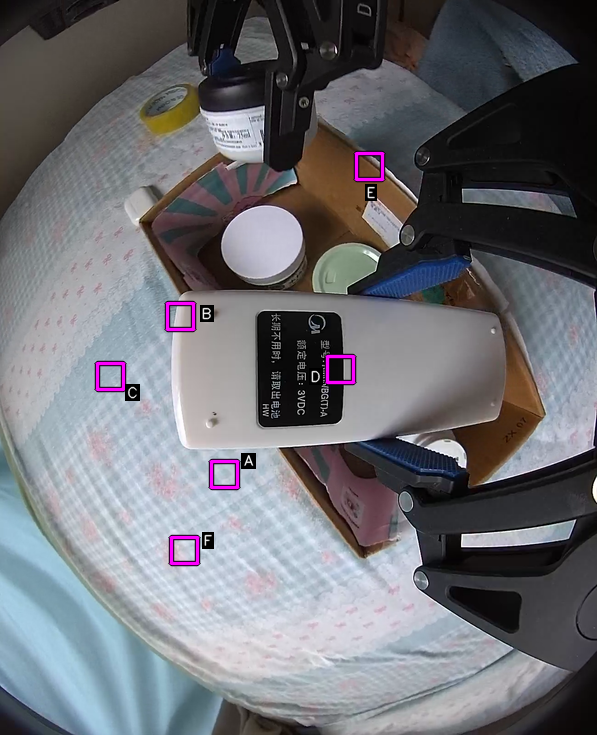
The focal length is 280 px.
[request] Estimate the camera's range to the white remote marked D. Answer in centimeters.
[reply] About 9.8 cm
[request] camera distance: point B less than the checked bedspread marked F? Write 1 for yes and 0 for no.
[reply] 1
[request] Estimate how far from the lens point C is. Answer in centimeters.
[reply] About 30.0 cm
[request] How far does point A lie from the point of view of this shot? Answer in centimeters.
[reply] About 27.6 cm
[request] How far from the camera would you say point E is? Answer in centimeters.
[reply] About 15.7 cm
